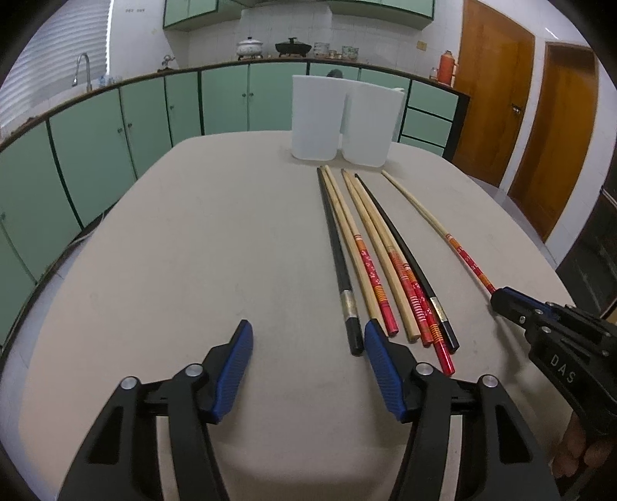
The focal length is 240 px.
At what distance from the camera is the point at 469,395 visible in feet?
0.20

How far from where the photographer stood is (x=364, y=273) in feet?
0.52

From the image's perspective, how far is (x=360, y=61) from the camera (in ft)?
4.47

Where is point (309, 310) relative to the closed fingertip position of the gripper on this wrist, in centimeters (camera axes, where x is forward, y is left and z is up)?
(1.0, -0.1, 0.6)

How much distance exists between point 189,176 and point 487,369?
1.179 feet

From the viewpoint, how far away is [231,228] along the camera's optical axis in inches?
7.49

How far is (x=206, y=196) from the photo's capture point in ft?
0.74

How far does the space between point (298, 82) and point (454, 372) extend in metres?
0.33

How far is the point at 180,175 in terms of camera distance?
0.865 ft

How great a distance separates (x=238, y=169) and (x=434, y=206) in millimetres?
247

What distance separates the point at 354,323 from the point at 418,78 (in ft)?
5.92

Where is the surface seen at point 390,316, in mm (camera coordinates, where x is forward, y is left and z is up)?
(134, -49, -33)

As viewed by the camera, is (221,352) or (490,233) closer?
(221,352)

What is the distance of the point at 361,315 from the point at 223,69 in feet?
6.84

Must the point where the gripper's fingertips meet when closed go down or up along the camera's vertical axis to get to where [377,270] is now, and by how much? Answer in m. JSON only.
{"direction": "up", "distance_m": 0.028}

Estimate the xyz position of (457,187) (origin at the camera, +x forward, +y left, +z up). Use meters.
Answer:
(0.312, -0.239, 0.120)

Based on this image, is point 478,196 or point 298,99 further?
point 478,196

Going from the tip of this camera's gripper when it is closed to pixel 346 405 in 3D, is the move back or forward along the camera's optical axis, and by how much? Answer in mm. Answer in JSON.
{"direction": "back", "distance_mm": 30}

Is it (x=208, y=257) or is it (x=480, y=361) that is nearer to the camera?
(x=480, y=361)

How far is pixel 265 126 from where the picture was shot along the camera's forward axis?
166.0 centimetres

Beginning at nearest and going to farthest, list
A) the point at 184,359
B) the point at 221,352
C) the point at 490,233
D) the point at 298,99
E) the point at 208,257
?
the point at 221,352 < the point at 184,359 < the point at 208,257 < the point at 490,233 < the point at 298,99

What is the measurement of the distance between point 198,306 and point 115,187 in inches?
57.95

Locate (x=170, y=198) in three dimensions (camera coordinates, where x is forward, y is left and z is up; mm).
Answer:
(223, 152, 70)

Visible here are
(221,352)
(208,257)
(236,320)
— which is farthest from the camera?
(208,257)

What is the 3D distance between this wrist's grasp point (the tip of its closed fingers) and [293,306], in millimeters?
16

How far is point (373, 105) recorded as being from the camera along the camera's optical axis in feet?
0.81

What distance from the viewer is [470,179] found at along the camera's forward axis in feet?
1.17
